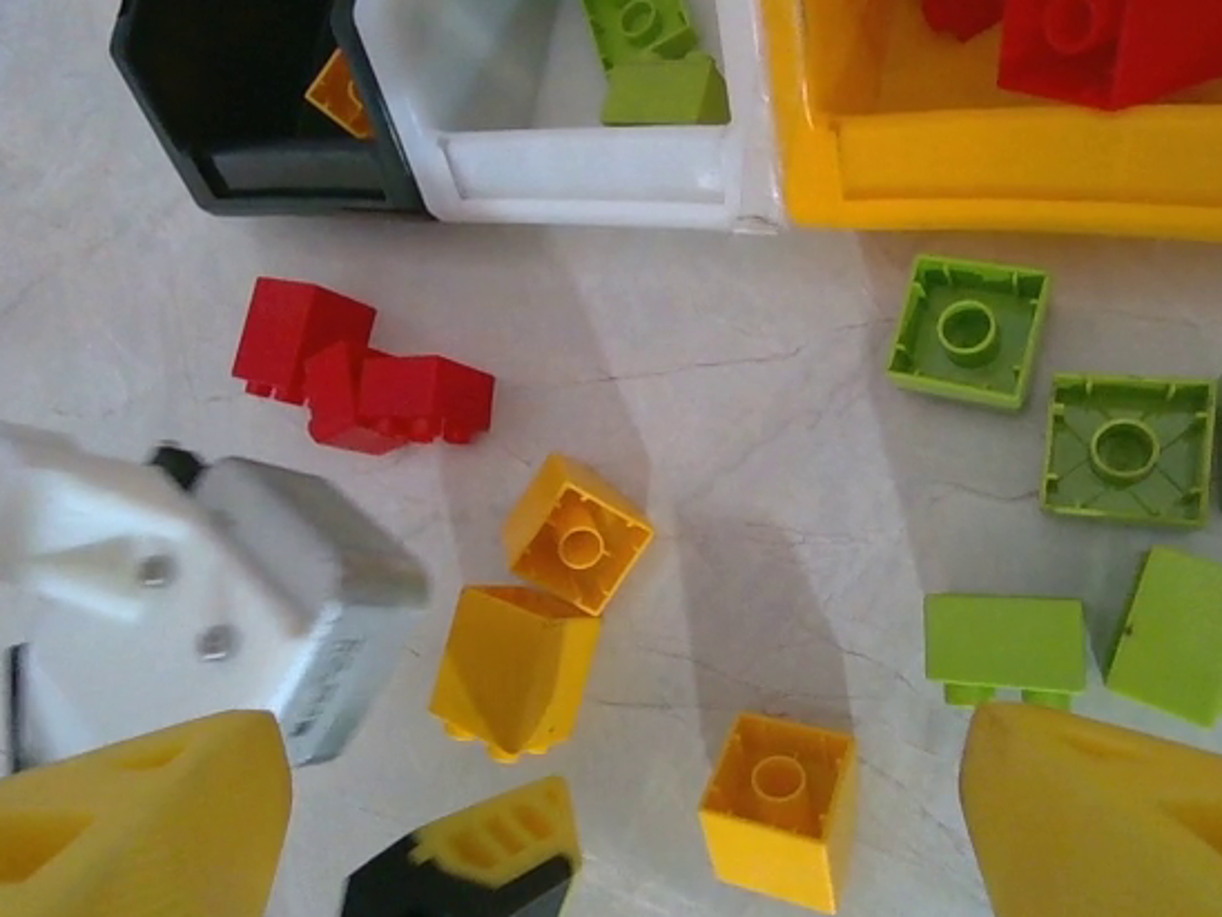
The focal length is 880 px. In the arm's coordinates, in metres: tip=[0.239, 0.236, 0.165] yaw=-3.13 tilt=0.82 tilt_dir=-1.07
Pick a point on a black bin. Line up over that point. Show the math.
Black bin: at (239, 175)
Spot straight below the gripper: (888, 684)
Error right in the image ≈ -0.214 m
Error up in the image ≈ 0.182 m
Image right, in the arm's axes = (cos(yaw), sin(yaw)) = (cos(-3.13), sin(-3.13)) = (-1.000, -0.012)
Image up, in the arm's axes = (-sin(yaw), cos(yaw)) = (0.012, -1.000)
Move = error right * image right + error up * image up = -0.214 * (-1.000, -0.012) + 0.182 * (0.012, -1.000) = (0.216, -0.179) m
Goal = tip + move = (0.239, 0.236) + (0.216, -0.179) = (0.455, 0.057) m
Length of the move = sqrt(0.216^2 + (-0.179)^2) = 0.281 m
Lined up before moving (within 0.02 m)? 0.281 >= 0.02, so no
